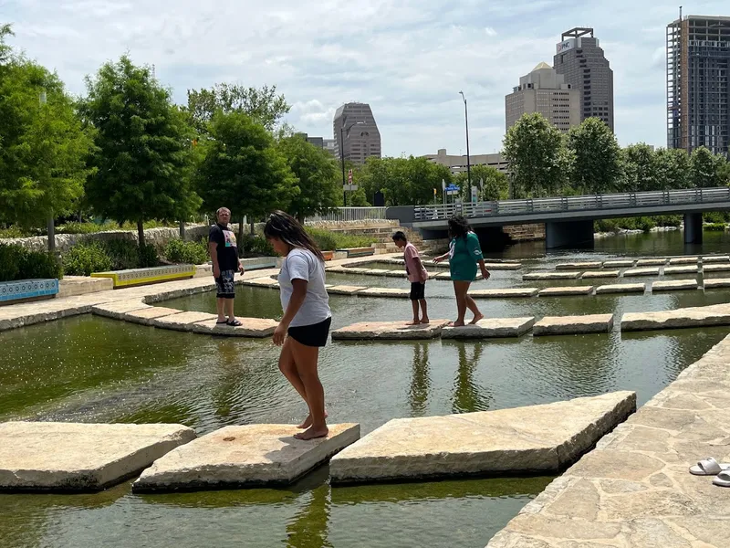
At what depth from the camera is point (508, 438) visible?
492 centimetres

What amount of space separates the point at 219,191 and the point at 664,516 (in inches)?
1038

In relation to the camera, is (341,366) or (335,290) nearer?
(341,366)

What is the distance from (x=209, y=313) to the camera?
1334 centimetres

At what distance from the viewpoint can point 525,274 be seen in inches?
806

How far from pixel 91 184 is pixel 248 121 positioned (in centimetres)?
877

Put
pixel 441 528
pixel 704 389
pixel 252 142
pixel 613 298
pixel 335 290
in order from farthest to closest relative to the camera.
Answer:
pixel 252 142, pixel 335 290, pixel 613 298, pixel 704 389, pixel 441 528

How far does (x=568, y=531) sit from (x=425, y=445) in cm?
155

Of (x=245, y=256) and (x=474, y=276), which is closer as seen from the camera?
(x=474, y=276)

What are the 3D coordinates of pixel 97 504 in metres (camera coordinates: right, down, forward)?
(-1.68, 1.44, 4.55)

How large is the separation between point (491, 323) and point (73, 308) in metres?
8.65

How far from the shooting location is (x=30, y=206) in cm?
1653

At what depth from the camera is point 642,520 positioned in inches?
139

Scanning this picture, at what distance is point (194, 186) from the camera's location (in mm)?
28906

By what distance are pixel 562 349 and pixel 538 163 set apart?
58.2 meters

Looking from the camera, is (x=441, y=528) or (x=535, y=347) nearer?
(x=441, y=528)

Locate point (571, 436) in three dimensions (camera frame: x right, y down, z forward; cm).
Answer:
(139, 109, 489)

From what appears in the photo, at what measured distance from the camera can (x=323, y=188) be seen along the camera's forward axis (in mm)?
37281

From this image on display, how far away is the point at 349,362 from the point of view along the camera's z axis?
29.2 feet

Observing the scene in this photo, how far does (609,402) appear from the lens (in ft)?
18.6

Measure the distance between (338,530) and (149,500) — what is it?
132 centimetres

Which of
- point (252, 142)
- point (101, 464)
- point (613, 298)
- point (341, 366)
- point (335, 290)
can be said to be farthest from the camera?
point (252, 142)

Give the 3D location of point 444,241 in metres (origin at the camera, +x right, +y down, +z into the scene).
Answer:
(4.74, -1.92, 43.19)
